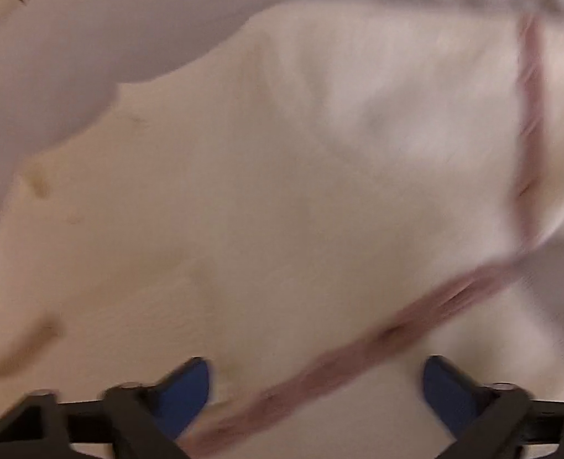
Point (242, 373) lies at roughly 176 mm from the camera.
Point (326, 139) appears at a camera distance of 198 mm.
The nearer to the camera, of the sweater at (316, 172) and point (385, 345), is point (385, 345).
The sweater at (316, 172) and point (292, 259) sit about 43 mm from each other.
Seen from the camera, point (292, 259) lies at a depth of 184 mm.
